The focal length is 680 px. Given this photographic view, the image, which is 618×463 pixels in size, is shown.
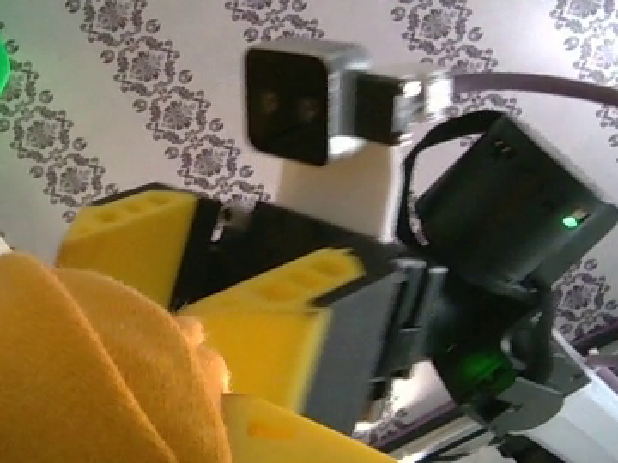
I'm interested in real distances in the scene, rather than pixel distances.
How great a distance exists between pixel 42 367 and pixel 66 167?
26.23 inches

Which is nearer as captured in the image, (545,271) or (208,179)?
(545,271)

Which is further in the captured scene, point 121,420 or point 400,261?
point 400,261

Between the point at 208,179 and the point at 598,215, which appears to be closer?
the point at 598,215

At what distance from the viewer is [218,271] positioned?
0.883 feet

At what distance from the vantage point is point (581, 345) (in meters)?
0.842

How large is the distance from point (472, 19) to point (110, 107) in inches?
14.72

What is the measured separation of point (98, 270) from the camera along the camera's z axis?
221mm

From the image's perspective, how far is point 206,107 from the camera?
683 millimetres

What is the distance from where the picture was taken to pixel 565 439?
45.1 cm

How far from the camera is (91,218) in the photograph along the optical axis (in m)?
0.228

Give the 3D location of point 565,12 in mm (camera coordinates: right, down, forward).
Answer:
(251, -217, 698)

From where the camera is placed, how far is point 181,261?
25.3 centimetres

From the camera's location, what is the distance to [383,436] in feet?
2.542

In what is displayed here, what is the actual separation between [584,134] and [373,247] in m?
0.604

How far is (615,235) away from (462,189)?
22.61 inches

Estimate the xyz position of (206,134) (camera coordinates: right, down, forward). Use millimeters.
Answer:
(-106, -101, 693)

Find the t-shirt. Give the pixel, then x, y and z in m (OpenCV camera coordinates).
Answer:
(7,367), at (-0.030, 0.014, 0.064)
